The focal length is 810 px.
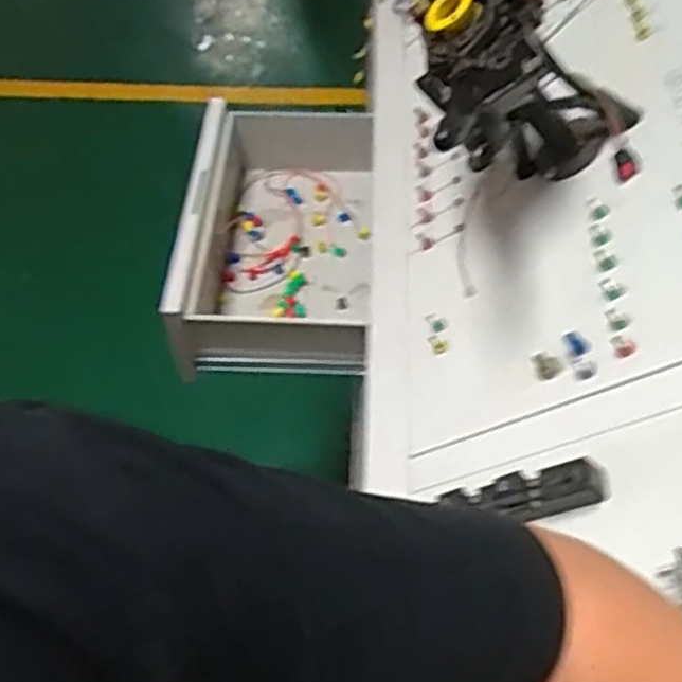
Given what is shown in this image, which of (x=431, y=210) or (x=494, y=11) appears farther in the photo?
(x=431, y=210)

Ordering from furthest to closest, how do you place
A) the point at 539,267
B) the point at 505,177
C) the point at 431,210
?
the point at 431,210, the point at 505,177, the point at 539,267

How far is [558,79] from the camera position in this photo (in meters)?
0.805

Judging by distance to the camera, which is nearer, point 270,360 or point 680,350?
point 680,350

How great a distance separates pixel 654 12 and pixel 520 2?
0.236 m

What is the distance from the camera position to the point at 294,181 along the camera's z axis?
1.266 meters

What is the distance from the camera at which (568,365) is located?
68.9 centimetres

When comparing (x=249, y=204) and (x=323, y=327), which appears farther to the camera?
(x=249, y=204)

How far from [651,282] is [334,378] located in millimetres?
475

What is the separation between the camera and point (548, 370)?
2.285 ft

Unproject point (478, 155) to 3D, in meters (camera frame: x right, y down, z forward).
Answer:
(0.119, -0.162, 0.701)

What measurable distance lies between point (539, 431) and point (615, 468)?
0.263ft

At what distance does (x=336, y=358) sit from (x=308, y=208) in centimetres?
33.4

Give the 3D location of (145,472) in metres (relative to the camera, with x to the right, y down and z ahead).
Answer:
(-0.066, 0.044, 0.272)

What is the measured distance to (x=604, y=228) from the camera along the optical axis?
729mm

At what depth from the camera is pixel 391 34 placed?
48.14 inches

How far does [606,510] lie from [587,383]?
0.357ft

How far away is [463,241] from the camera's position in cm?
86.6

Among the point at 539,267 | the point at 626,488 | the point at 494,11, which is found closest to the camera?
the point at 626,488

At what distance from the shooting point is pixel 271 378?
104.5 centimetres

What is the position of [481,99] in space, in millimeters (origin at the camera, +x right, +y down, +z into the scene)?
(115, -199, 663)

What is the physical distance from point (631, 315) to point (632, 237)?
80mm

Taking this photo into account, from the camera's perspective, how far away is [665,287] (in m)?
0.653
